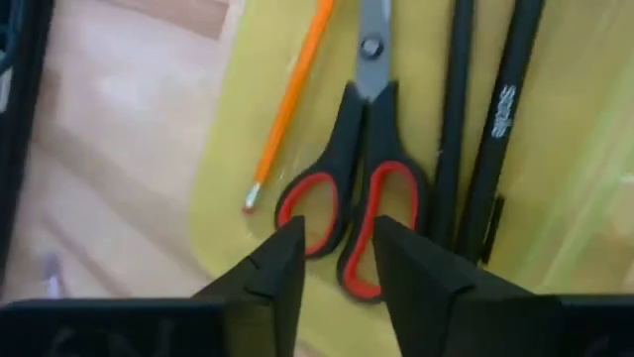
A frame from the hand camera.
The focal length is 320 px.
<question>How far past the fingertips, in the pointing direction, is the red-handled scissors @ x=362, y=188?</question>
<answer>Approximately 4.1 centimetres</answer>
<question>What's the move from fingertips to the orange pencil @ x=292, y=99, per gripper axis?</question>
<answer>2.3 centimetres to the left, 3.5 centimetres up, 7.7 centimetres forward</answer>
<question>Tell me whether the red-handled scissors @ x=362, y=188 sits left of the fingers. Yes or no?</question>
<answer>No</answer>
